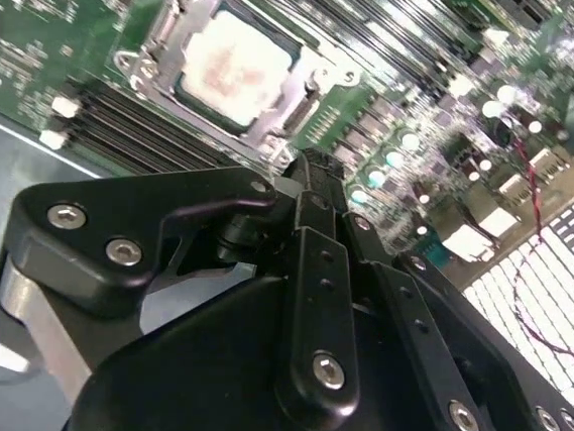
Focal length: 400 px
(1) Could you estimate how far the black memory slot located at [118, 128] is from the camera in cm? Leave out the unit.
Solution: 20.9
